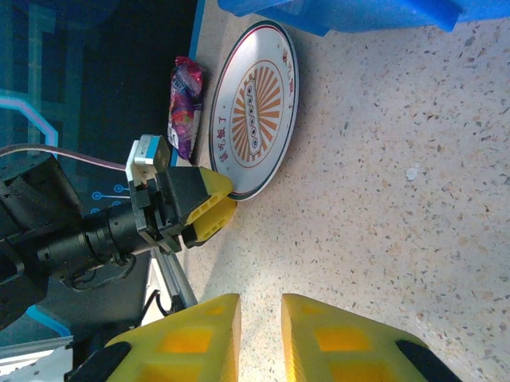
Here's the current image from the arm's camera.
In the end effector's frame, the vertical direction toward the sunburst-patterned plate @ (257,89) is up.
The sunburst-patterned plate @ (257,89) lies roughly 274 mm from the fingertips.
